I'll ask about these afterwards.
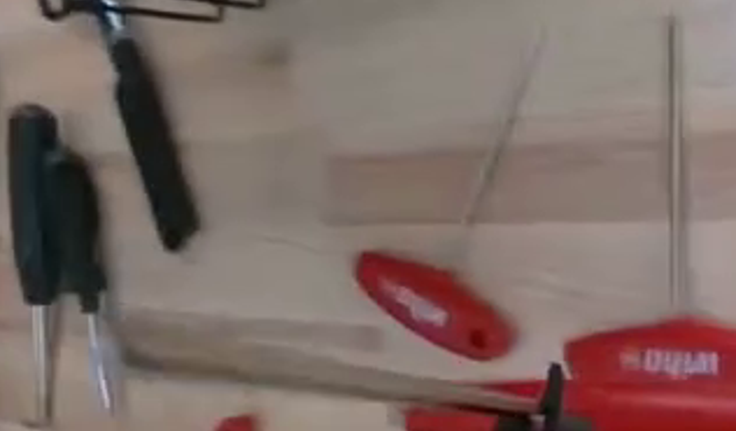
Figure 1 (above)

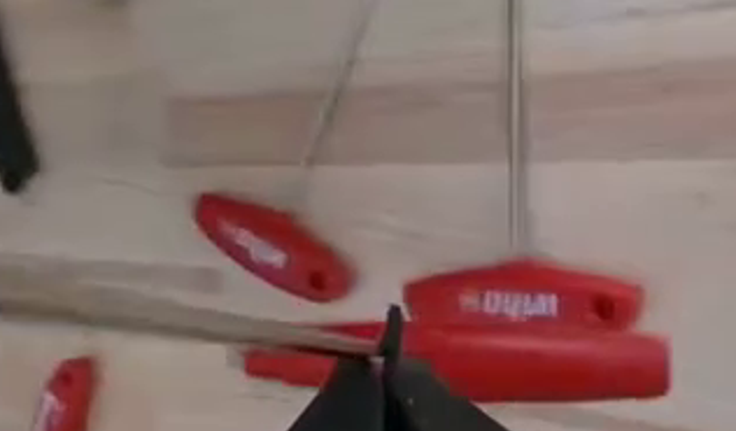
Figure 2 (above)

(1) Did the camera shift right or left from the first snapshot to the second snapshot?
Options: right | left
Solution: right
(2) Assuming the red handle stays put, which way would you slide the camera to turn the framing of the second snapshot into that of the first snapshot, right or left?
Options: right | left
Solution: left
